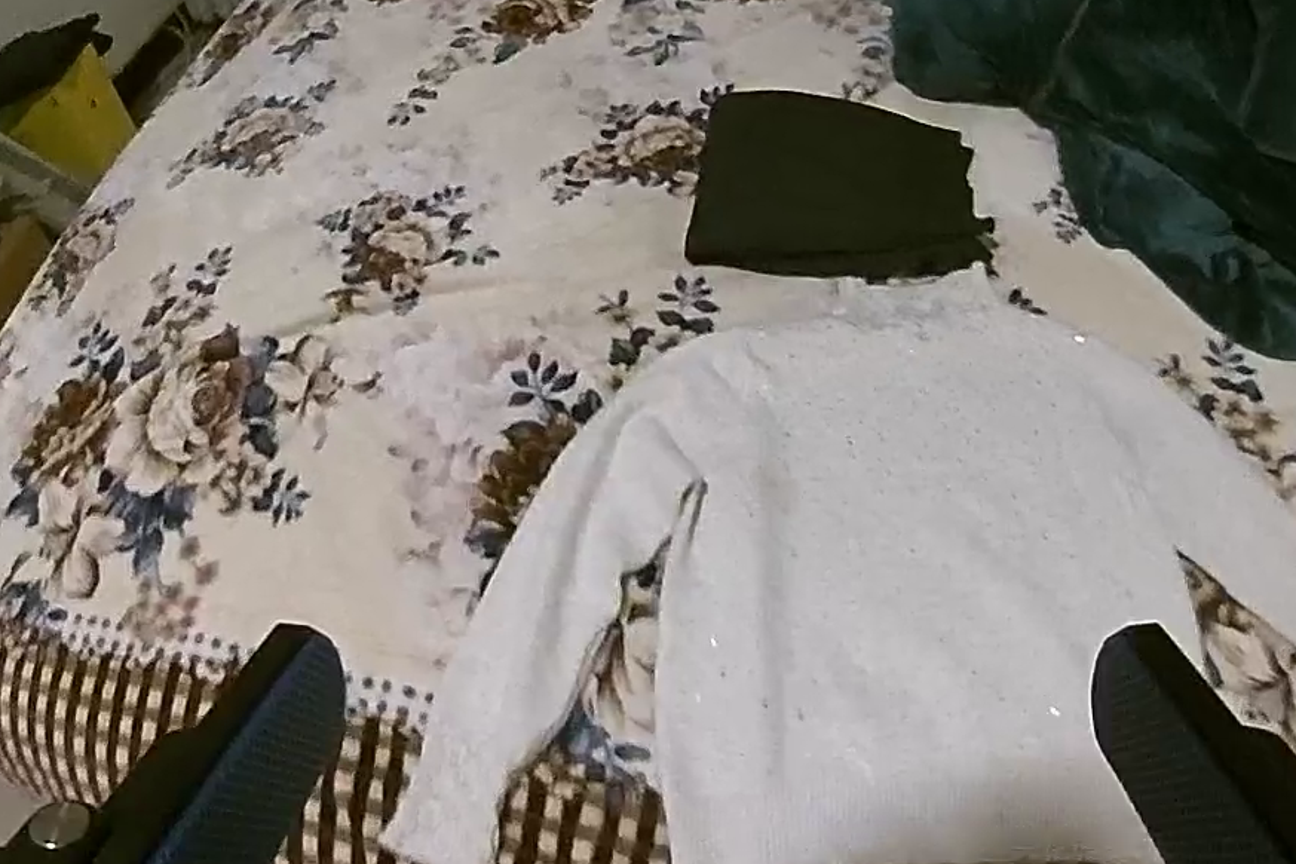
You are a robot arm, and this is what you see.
Checking the folded black garment @ (x=833, y=198) against the white sweater @ (x=900, y=584), the farther from the camera turns out to be the folded black garment.
From the image, the width of the folded black garment @ (x=833, y=198) is estimated at 0.29 meters.
The z-distance from the camera to the floral bed @ (x=348, y=183) is 0.93 meters.
The distance of the floral bed @ (x=348, y=183) from the folded black garment @ (x=833, y=198) is about 0.53 meters.
